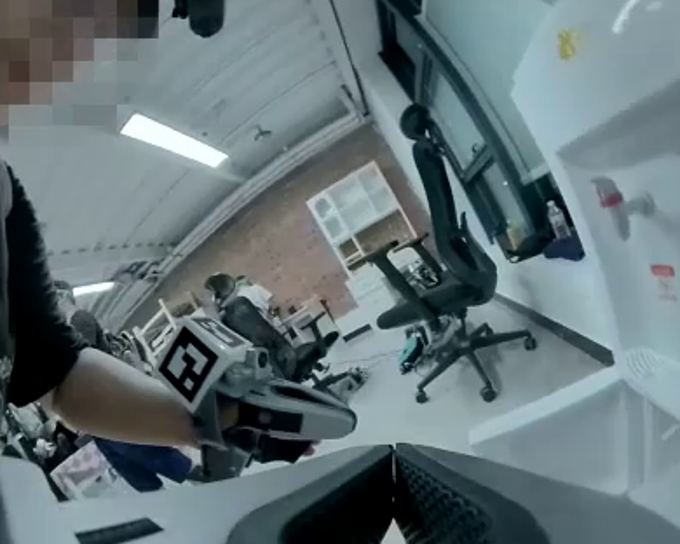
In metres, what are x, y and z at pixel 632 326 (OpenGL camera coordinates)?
(0.376, -0.056, -0.211)

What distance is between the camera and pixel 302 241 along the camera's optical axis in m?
3.85

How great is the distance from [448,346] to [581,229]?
121.0 centimetres

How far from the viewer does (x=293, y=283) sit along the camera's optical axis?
3938 mm

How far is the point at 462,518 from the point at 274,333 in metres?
1.79

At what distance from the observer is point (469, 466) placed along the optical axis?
6.7 cm

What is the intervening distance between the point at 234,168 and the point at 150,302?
303.3 cm

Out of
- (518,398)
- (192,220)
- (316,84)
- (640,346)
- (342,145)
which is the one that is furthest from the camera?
(192,220)

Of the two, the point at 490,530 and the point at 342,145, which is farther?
the point at 342,145

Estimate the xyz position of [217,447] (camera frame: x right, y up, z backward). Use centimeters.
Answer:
(-12.1, -15.4, -20.7)

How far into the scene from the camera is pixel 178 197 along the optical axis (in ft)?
11.32

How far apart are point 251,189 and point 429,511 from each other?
4139mm

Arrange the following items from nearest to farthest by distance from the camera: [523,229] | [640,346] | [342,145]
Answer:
1. [640,346]
2. [523,229]
3. [342,145]

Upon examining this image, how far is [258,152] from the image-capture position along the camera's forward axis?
11.754 ft

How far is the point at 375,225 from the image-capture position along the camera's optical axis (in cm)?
352.9

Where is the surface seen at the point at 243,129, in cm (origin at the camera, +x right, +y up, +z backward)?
(-116.6, 167.4, -301.6)

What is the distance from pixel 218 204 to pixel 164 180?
39.46 inches

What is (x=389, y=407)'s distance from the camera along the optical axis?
4.489 feet

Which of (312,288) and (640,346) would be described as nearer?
(640,346)

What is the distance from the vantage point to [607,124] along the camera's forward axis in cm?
14.7

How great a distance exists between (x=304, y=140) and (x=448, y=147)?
6.701 feet

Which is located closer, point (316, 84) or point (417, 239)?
point (417, 239)

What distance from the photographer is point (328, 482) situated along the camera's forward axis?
2.65 inches
